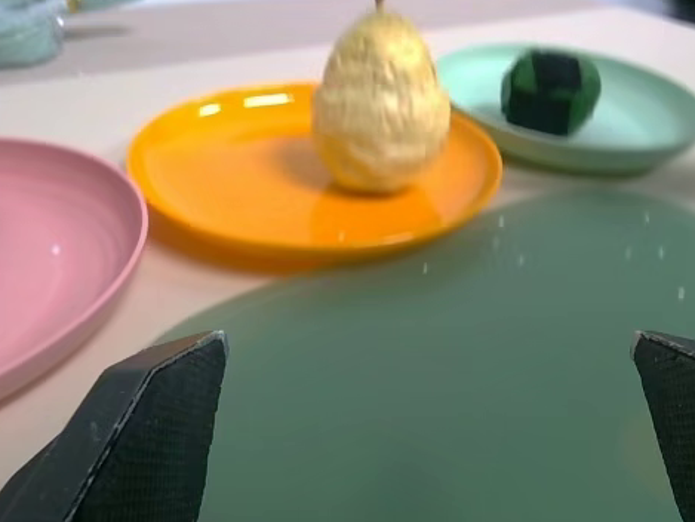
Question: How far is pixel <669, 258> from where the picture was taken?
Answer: Roughly 27.1 cm from the viewpoint.

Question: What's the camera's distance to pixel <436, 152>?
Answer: Depth: 30.3 cm.

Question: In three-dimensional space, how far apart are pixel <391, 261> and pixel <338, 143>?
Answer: Around 6.9 cm.

